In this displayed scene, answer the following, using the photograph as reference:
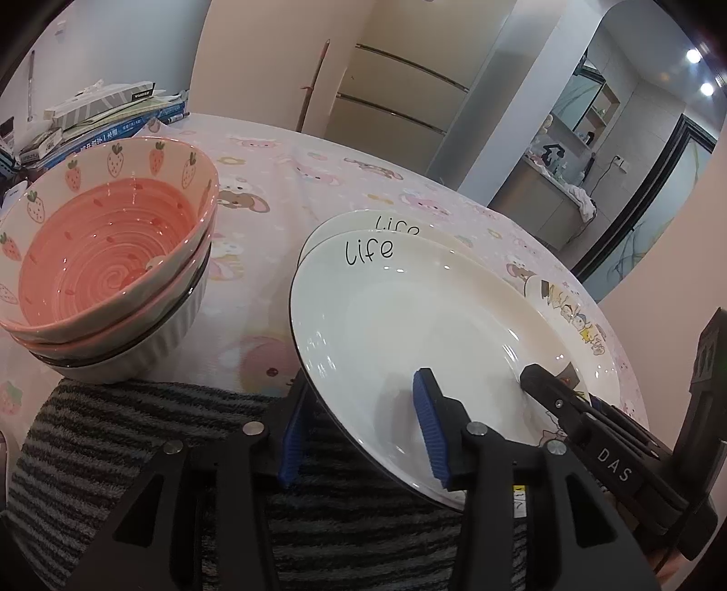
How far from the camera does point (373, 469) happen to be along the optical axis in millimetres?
106

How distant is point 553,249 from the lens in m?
1.78

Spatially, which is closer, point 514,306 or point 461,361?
point 461,361

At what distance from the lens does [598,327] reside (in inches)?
15.15

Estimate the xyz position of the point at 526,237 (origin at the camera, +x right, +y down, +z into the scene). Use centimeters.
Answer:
(33.3, -13.2, 48.1)

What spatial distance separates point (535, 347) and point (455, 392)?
0.09m

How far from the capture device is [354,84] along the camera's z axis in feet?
2.86

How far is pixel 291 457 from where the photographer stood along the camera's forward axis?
7.2cm

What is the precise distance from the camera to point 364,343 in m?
0.14

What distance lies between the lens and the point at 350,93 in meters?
0.90

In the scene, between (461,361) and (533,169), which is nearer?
(461,361)

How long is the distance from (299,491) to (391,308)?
118 millimetres

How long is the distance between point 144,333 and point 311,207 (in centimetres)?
22.0

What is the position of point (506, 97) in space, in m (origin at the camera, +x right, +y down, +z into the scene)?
(0.727, -1.036, 0.971)

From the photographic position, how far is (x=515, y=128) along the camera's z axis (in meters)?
1.04

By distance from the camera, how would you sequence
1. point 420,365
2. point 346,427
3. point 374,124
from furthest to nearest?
1. point 374,124
2. point 420,365
3. point 346,427

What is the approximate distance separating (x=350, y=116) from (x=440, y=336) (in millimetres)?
1142
